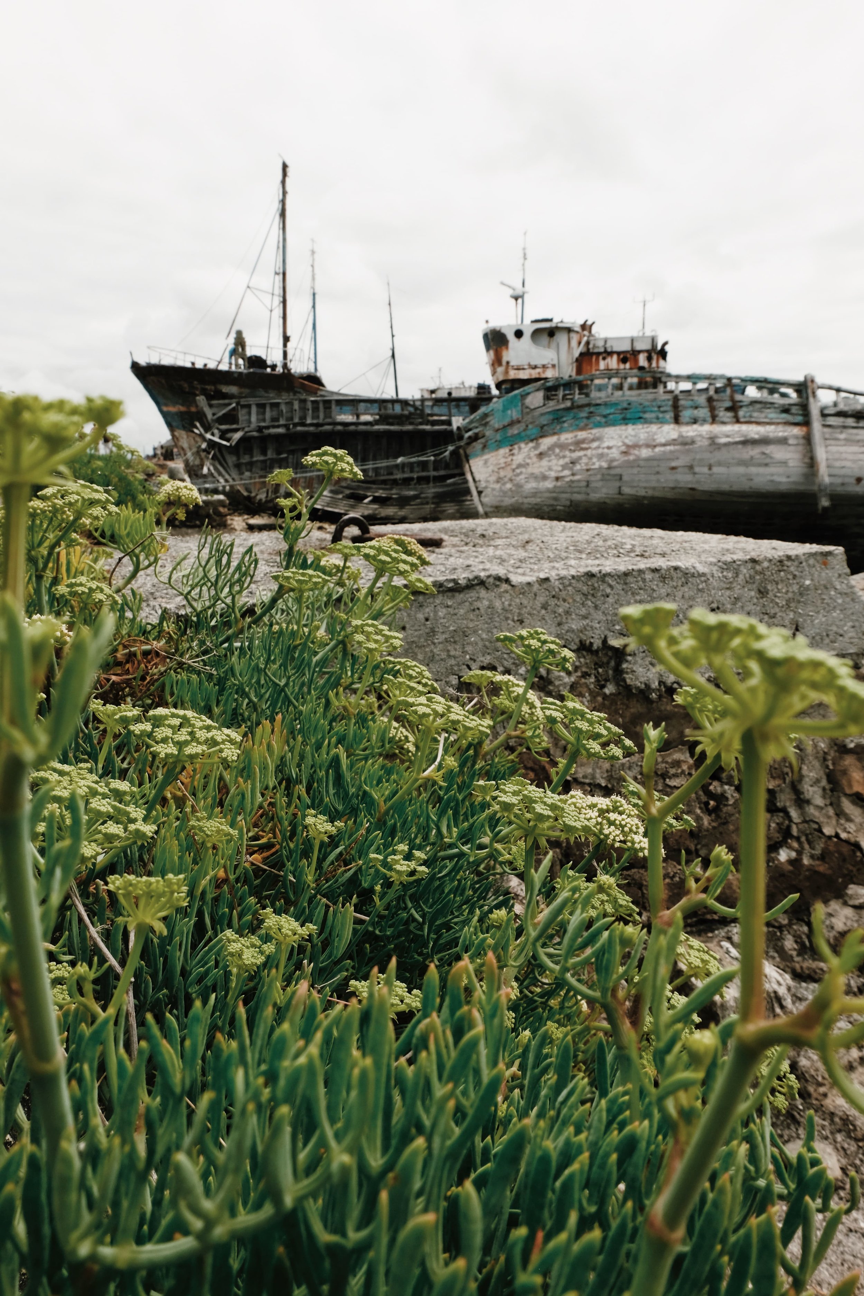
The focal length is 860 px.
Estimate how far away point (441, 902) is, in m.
0.47
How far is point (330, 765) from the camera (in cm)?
51.8
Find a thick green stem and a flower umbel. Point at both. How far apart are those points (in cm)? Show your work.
Thick green stem: pixel (751, 880), depth ≈ 28.4 cm
Flower umbel: pixel (149, 900), depth ≈ 35.6 cm
Offset in the image plane ≈ 22.4 cm
Depth offset = 35.6 - 28.4 = 7.2 cm
Total distance = sqrt(offset in the image plane^2 + depth offset^2) = sqrt(22.4^2 + 7.2^2) = 23.5 cm
